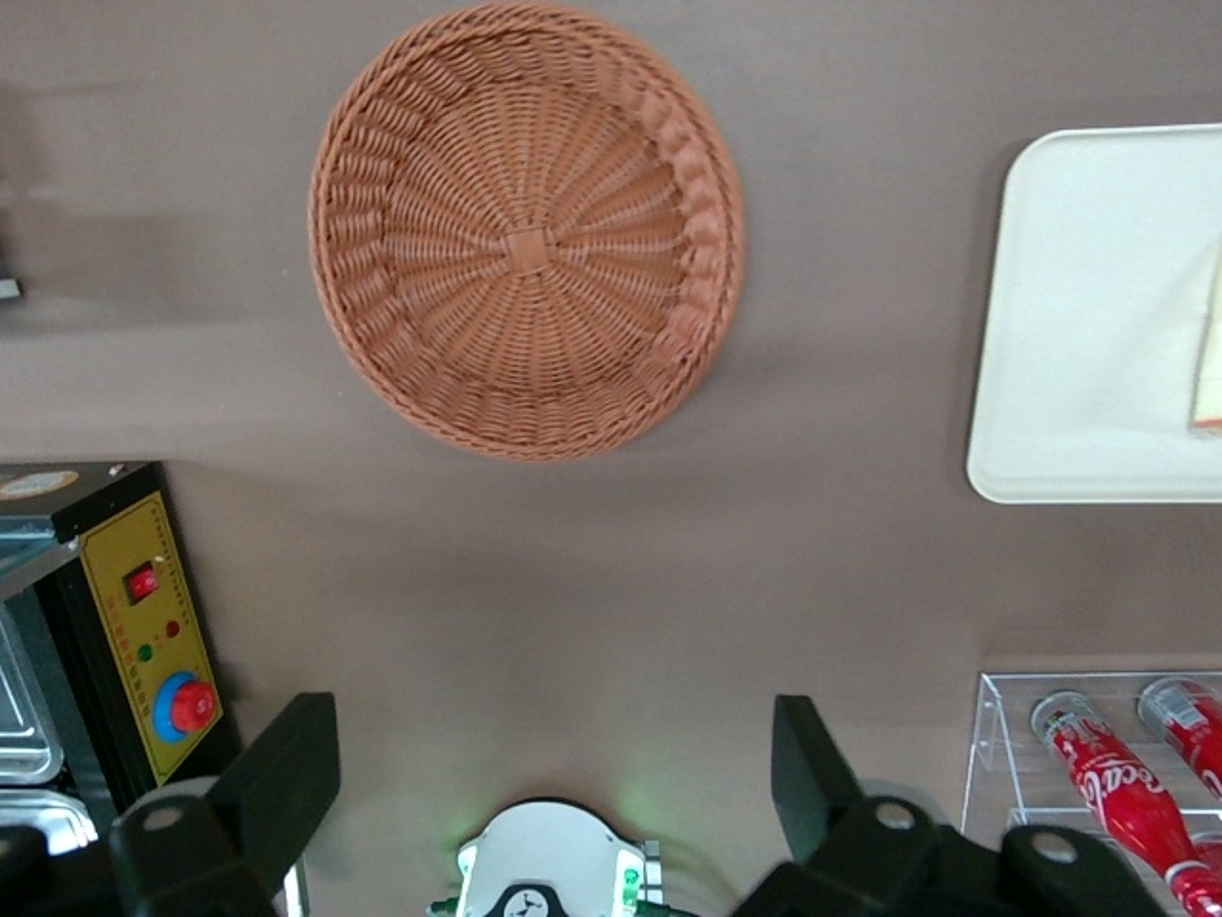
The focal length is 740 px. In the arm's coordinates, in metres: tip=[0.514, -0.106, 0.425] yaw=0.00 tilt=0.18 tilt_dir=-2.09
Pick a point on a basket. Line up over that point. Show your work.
Basket: pixel (527, 195)
Spot straight below the gripper: (646, 363)
Gap right in the image ≈ -0.084 m
Gap up in the image ≈ 0.117 m
Image right, in the arm's axes = (cos(yaw), sin(yaw)) = (cos(0.00), sin(0.00)) = (1.000, 0.000)
Image up, in the arm's axes = (-sin(yaw), cos(yaw)) = (0.000, 1.000)
Move = gap right · image right + gap up · image up = -0.084 · (1.000, 0.000) + 0.117 · (0.000, 1.000) = (-0.084, 0.117) m
New position = tip + move = (0.514, -0.106) + (-0.084, 0.117) = (0.430, 0.011) m
Distance to move = √((-0.084)² + 0.117²) = 0.144 m
Lined up before moving (within 0.02 m)? 0.144 ≥ 0.02, so no
